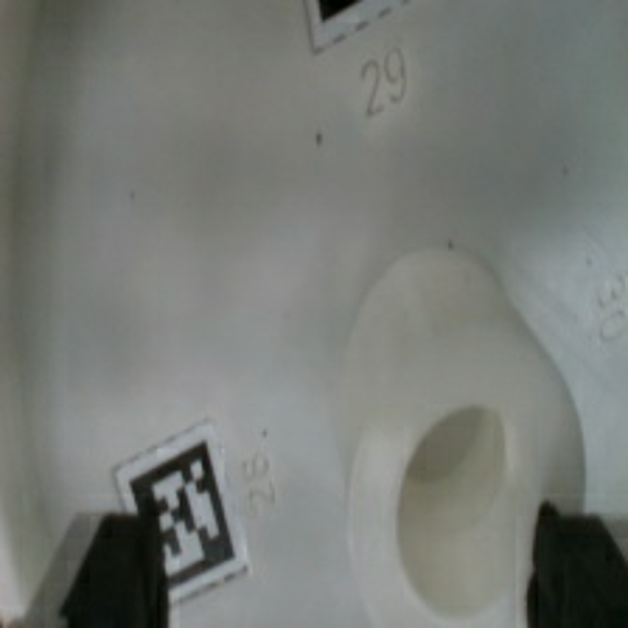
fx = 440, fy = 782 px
1. For this image, determine the depth of pixel (203, 192). A rough figure will do.
10 cm.
2. Find the depth of pixel (189, 393). A rough figure will do.
11 cm.
3. Can you tell me whether pixel (407, 545) or pixel (222, 567) is closer to the camera?
Pixel (407, 545).
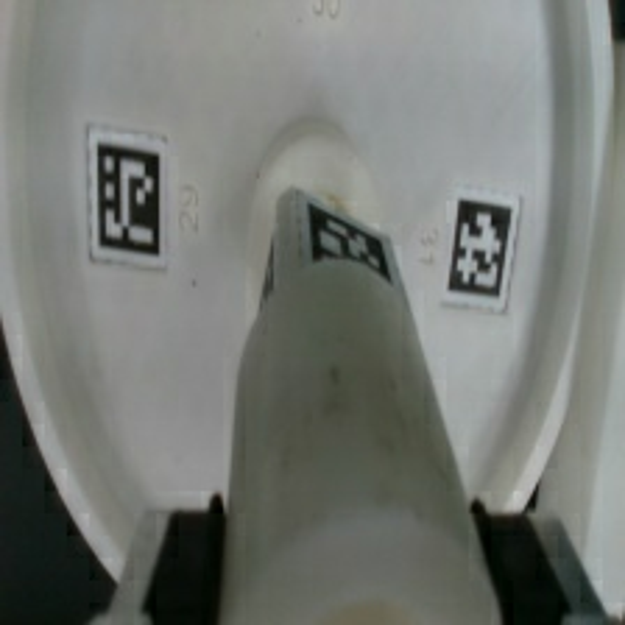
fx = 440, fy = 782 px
4. For this image, determine the depth of pixel (193, 288). A rough figure will do.
16 cm.
5. Find the depth of pixel (383, 126). A rough figure will do.
15 cm.
